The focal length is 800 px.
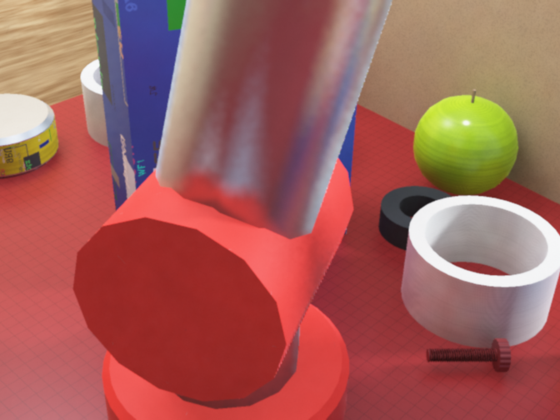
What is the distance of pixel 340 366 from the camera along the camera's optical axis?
41.6 centimetres

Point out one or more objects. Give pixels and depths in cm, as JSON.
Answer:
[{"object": "bolt", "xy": [476, 355], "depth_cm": 45.6}]

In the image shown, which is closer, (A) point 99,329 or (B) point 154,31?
(A) point 99,329

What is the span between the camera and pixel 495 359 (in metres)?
0.458

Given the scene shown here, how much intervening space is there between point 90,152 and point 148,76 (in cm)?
23.6

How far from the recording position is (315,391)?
1.315 ft

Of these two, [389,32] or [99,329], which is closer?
[99,329]

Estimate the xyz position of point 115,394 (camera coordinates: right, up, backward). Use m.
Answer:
(-0.081, -0.091, -0.398)

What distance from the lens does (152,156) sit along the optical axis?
1.546ft

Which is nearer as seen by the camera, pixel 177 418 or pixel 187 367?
pixel 187 367

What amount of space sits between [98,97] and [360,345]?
0.308 m

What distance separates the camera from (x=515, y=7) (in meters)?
0.580

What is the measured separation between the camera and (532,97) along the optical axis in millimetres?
596

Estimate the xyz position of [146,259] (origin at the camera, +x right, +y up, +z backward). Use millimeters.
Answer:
(-54, -20, -329)

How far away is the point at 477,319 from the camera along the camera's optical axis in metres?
0.467

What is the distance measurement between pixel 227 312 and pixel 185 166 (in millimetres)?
62

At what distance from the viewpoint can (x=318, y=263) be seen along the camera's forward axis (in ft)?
1.190

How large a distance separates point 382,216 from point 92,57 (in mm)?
577
